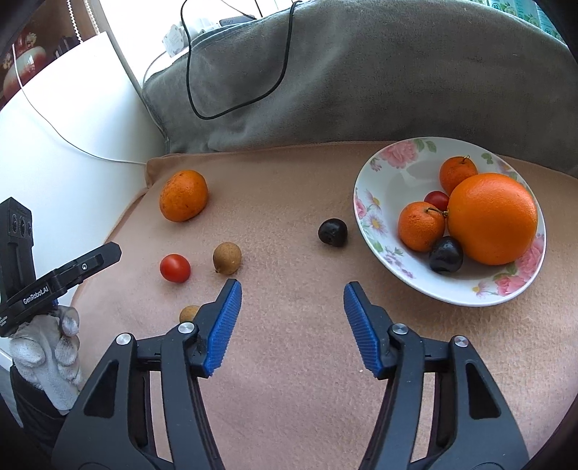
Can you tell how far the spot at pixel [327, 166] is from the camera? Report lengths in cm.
25.1
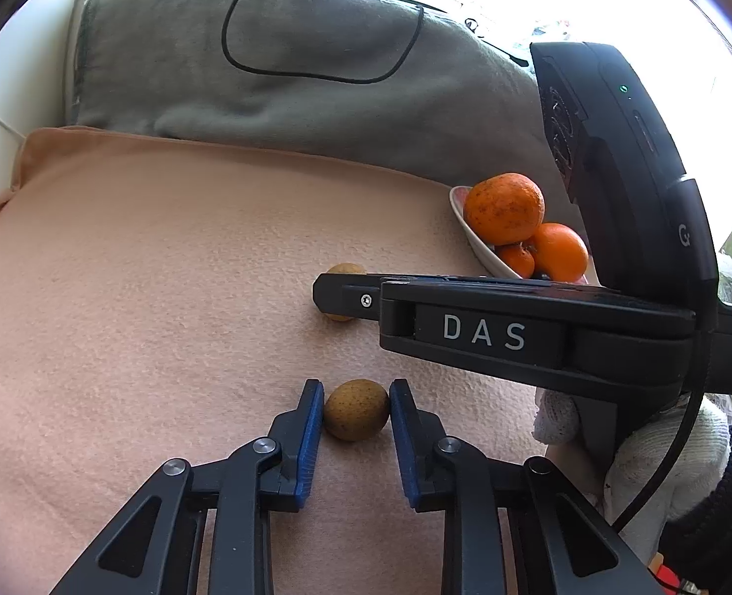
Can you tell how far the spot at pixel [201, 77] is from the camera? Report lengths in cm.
18.8
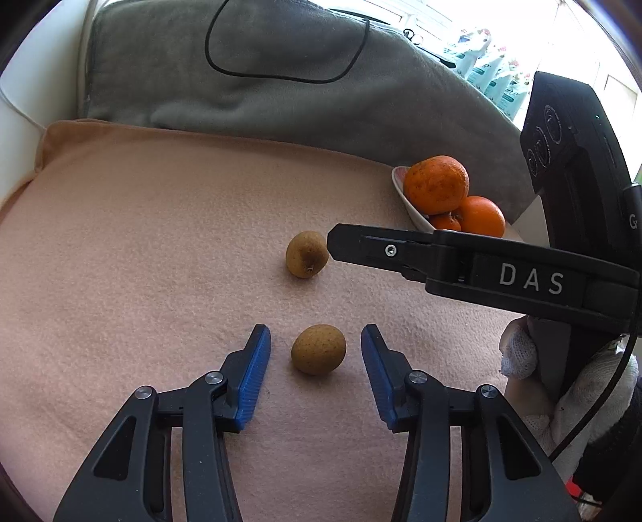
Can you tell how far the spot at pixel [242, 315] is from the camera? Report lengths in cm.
12.9
